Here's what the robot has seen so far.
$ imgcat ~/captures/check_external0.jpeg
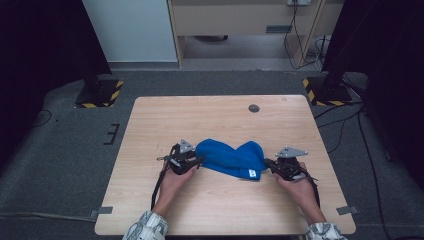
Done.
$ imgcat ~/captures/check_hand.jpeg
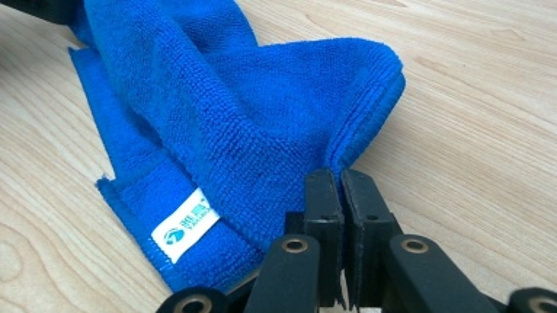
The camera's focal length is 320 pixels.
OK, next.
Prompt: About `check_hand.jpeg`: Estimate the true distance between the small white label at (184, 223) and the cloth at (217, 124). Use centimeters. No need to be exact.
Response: My estimate is 4 cm.

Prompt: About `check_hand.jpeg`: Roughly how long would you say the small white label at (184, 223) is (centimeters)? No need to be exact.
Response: I'd guess 3 cm.

